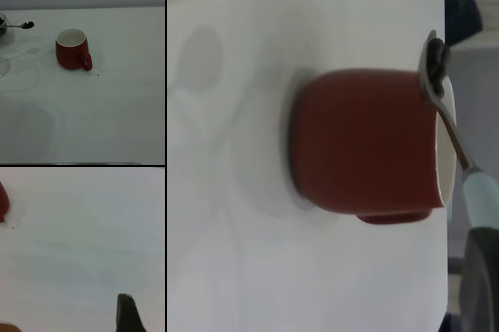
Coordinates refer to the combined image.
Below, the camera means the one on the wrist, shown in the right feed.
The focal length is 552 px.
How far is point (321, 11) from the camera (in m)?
0.392
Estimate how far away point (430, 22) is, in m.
0.789
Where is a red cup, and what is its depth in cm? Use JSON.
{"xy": [366, 141], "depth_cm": 30.4}
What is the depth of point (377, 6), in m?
0.530
